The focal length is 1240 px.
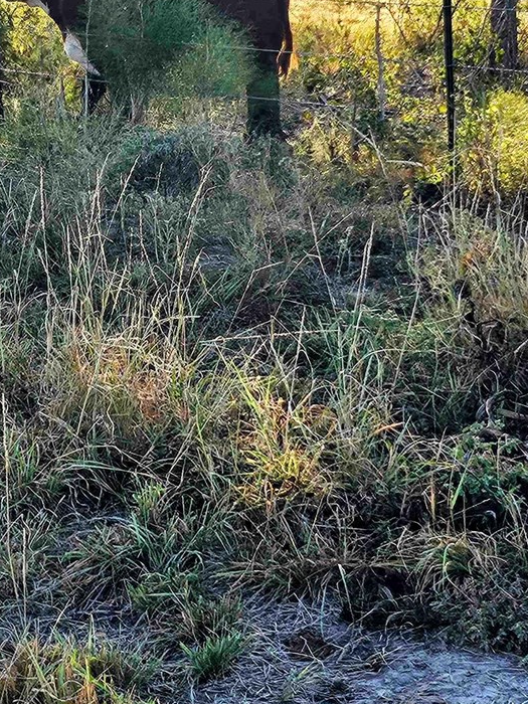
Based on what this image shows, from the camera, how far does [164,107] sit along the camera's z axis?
7995 mm

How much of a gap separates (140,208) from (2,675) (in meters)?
3.30

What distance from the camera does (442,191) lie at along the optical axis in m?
6.39

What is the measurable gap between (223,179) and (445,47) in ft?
5.20

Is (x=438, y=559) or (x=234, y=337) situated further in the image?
(x=234, y=337)

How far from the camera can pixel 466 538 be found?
11.9 feet

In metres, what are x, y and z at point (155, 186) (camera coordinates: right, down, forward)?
(-0.59, -0.90, 6.74)

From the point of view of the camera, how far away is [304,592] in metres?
3.65

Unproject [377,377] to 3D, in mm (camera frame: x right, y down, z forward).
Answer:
(389, 85, 4299)

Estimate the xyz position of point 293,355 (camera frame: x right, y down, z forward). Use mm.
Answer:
(113, 11, 4857)

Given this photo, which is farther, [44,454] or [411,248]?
[411,248]

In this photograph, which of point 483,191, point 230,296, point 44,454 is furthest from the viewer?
point 483,191

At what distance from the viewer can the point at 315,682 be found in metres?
3.25

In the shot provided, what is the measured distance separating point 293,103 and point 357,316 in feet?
14.1

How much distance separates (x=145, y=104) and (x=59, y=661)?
17.8ft

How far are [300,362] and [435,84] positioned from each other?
3624 millimetres

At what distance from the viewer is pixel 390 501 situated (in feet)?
12.7

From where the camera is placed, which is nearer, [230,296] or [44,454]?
[44,454]

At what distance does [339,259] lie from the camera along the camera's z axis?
18.7 feet

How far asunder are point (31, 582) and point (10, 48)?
6794 millimetres

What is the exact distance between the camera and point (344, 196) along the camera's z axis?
6516 millimetres

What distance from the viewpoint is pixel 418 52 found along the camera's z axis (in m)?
9.02

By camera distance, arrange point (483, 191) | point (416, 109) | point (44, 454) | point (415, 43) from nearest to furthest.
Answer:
point (44, 454) < point (483, 191) < point (416, 109) < point (415, 43)
